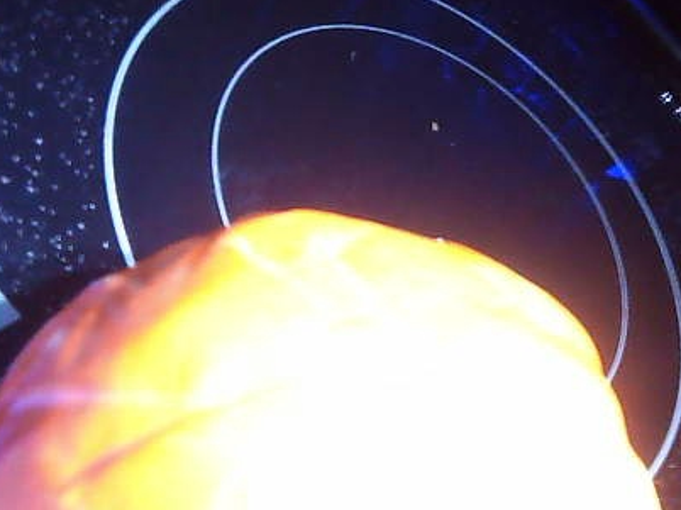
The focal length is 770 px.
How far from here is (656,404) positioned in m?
0.19

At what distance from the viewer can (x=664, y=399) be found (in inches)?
7.72

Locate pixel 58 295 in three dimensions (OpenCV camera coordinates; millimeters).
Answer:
(-48, 7, 137)

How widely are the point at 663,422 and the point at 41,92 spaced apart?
16.3 cm

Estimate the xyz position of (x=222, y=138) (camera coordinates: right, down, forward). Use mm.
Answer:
(-25, -25, 171)

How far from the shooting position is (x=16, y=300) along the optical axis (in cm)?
13.3

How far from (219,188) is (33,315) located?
0.05m

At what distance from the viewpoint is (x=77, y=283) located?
0.14 m

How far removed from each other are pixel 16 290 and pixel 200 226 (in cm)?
3.7

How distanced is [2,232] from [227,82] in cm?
6.4

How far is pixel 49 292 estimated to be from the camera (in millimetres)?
136

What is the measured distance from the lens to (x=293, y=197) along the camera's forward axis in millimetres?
171

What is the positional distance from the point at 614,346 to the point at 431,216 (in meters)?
0.06

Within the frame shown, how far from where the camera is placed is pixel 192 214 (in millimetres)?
157

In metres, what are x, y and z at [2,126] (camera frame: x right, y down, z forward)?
(-0.062, -0.024, 0.149)

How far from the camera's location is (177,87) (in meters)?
0.17

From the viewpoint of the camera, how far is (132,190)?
0.506 ft
